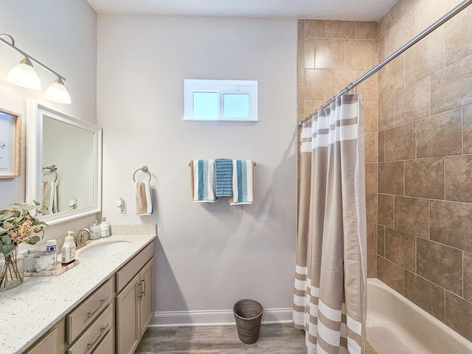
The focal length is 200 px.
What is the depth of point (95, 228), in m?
1.60
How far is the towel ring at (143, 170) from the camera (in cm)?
171.6
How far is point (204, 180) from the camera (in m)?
1.63
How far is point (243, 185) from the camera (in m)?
1.65
